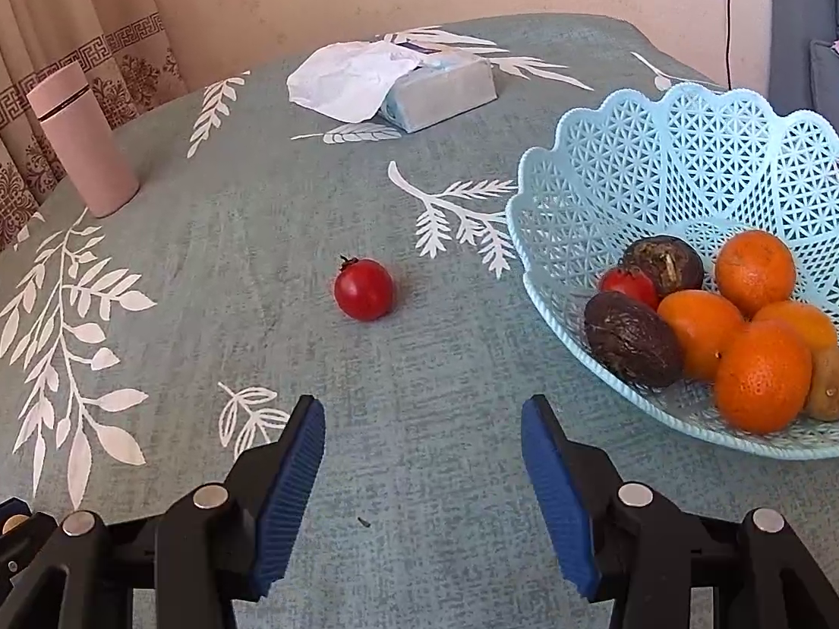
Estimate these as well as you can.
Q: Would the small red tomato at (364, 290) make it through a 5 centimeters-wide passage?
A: yep
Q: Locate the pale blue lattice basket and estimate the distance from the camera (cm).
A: (728, 157), 22.2 centimeters
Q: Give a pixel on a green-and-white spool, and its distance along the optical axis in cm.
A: I don't see the green-and-white spool anywhere in the frame.
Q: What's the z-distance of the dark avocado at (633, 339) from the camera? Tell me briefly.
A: 13.5 centimeters.
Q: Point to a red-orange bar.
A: I can't see the red-orange bar here.
